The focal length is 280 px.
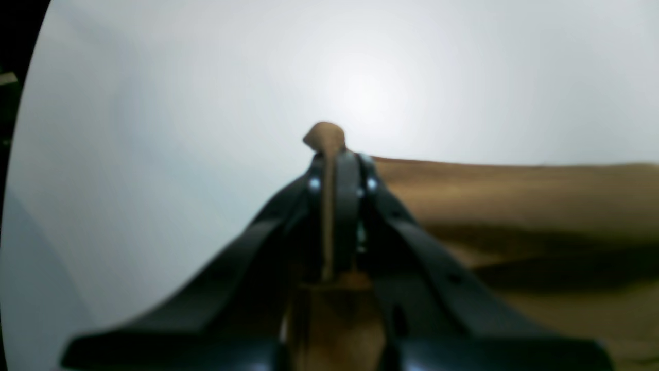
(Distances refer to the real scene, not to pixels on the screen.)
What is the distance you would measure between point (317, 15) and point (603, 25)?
21.4cm

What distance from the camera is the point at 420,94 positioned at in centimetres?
20.6

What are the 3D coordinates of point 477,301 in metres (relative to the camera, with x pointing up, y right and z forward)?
(-0.023, 0.030, 0.058)

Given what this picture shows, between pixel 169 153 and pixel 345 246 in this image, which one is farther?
pixel 169 153

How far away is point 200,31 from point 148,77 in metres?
0.053

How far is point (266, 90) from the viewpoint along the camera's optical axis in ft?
0.683

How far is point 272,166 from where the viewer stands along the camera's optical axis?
20.0 cm

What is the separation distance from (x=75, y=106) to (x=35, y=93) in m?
0.041

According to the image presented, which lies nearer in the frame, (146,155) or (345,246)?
(345,246)

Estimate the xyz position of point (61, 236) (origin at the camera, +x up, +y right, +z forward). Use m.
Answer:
(-0.034, -0.195, 0.196)

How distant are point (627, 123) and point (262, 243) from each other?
260mm

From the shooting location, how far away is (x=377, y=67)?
0.209 m

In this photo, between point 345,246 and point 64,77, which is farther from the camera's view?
point 64,77

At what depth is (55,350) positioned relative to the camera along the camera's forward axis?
0.600ft

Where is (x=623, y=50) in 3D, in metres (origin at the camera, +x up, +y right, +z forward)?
(0.101, 0.211, 0.200)

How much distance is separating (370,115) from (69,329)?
0.254m

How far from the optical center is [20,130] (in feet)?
0.701

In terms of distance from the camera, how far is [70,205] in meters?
0.200

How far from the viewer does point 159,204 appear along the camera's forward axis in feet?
0.646

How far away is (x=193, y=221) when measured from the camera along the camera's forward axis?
0.638 feet

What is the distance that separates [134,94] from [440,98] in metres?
0.230
